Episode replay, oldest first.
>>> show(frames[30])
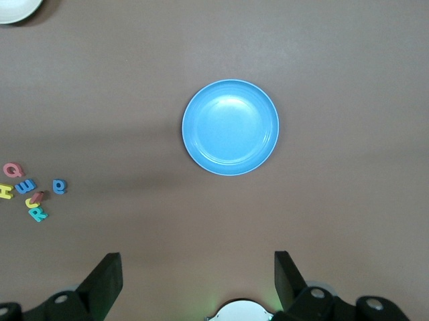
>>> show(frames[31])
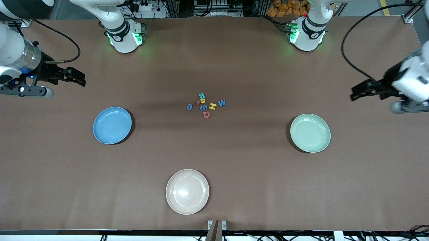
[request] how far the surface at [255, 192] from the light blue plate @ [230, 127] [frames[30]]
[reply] They're about 16.3 centimetres apart.
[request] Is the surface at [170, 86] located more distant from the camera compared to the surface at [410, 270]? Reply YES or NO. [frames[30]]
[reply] NO.
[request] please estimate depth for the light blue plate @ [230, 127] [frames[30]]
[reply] About 54.7 centimetres.
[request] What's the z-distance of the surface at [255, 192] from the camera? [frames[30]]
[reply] The surface at [255, 192] sits about 59.3 centimetres away.
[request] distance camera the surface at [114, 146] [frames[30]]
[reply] I'd say 55.4 centimetres.
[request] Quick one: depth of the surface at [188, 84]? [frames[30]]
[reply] Looks like 52.3 centimetres.
